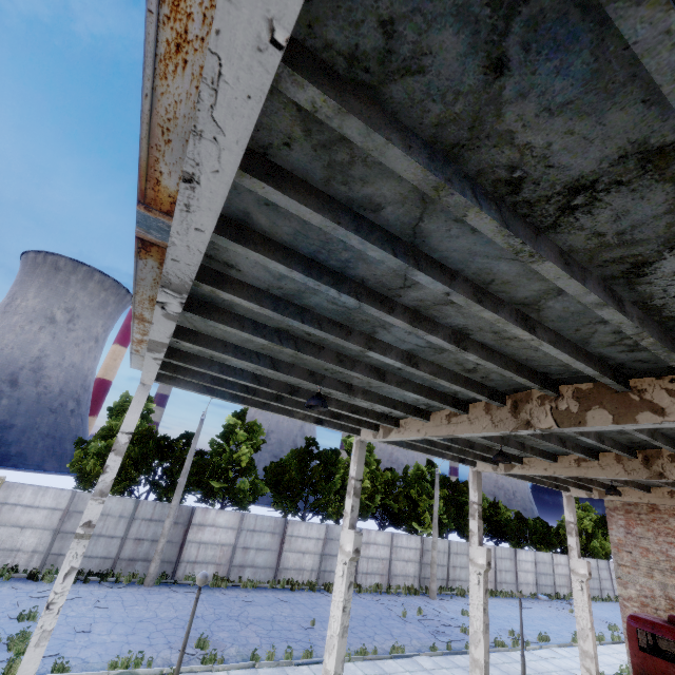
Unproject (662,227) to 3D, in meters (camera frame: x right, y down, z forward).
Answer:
(2.73, -0.93, 2.83)

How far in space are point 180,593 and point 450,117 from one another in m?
22.4

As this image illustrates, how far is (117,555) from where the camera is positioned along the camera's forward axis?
17.6m

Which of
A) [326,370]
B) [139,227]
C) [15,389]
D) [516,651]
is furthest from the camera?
[15,389]

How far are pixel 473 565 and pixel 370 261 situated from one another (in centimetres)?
1392

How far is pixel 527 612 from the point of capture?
84.2 feet

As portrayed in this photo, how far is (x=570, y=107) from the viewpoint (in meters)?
2.14

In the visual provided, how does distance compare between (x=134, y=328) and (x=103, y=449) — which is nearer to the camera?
(x=134, y=328)

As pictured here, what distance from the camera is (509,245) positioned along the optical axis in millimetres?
2980

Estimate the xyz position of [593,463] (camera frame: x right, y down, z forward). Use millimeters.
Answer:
(8152, 4017, 10758)

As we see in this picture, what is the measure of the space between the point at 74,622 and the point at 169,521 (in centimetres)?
594

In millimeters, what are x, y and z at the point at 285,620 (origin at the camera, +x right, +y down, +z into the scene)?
(-2473, 13412, 15984)

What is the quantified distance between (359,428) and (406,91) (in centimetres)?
1069

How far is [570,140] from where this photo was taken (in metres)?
2.33

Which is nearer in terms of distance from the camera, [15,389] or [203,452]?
[203,452]

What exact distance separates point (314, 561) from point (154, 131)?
85.2ft

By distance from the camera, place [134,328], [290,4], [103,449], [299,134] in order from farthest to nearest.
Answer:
[103,449] > [134,328] > [299,134] > [290,4]

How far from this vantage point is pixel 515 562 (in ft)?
105

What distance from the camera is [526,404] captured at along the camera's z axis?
701 centimetres

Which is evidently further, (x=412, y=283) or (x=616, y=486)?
(x=616, y=486)

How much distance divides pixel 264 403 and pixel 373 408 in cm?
334

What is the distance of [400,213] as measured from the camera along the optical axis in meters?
3.30

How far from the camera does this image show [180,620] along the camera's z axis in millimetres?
14070
